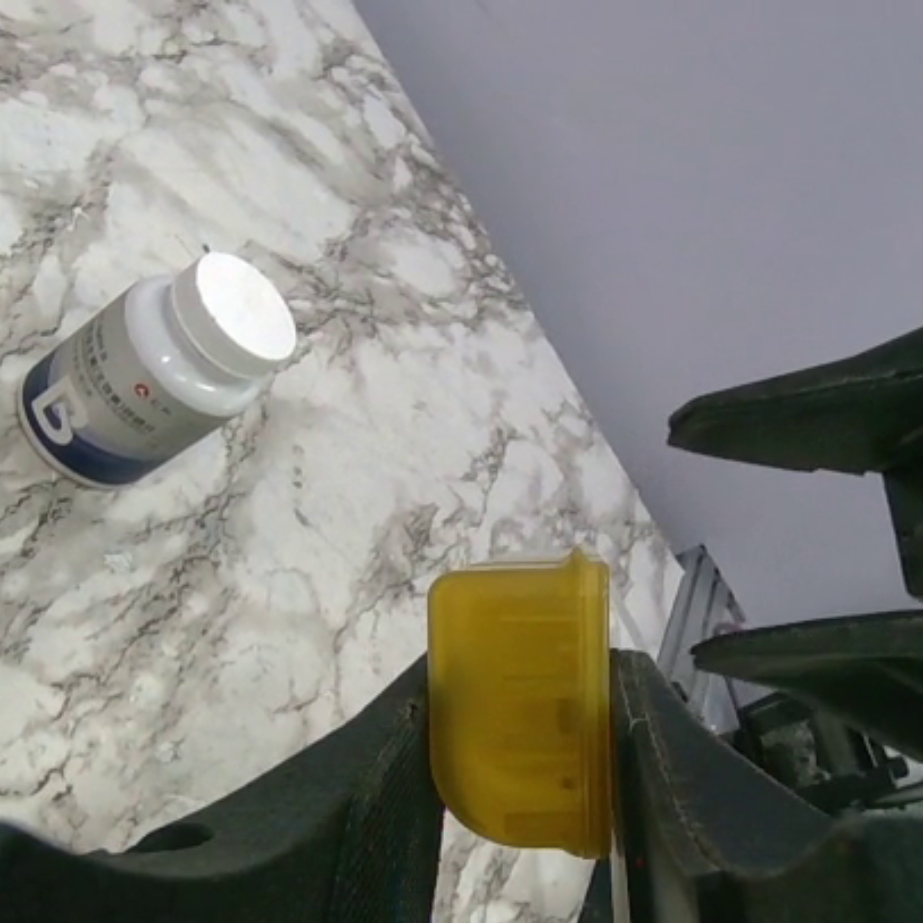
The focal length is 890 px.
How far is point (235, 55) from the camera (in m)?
0.496
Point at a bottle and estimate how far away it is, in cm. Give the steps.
Pixel: (183, 351)
Endpoints: (35, 449), (275, 289)
Size in pixels = sqrt((275 - 35)**2 + (449 - 289)**2) = 288 px
True size ~ 9.6 cm
Distance from the camera = focal length * true size / size in pixels = 890 * 9.6 / 288 = 29.7 cm
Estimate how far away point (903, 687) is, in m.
0.203
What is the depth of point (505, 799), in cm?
11.6
